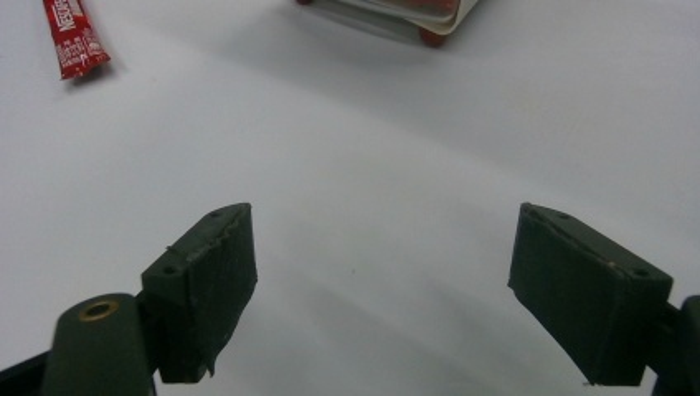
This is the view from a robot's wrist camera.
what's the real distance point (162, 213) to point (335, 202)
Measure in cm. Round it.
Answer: about 7 cm
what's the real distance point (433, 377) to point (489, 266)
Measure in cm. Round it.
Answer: about 4 cm
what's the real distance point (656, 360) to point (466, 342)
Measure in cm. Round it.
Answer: about 6 cm
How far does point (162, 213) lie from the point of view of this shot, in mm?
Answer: about 147 mm
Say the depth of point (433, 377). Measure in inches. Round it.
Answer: about 4 in
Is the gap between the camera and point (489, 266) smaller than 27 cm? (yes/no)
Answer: yes
